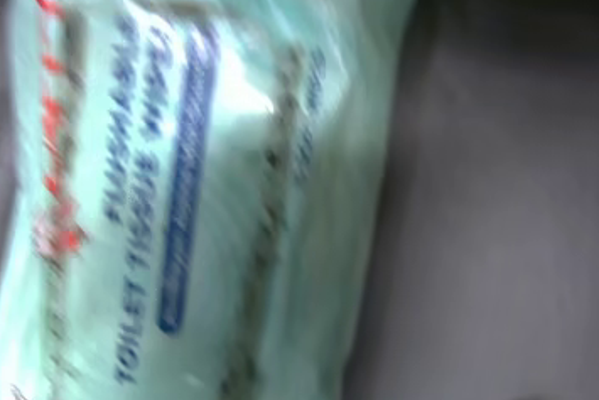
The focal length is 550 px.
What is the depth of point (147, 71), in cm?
8.7
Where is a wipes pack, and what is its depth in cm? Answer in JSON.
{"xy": [205, 68], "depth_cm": 8.6}
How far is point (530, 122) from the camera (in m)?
0.107
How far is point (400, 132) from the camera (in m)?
0.110
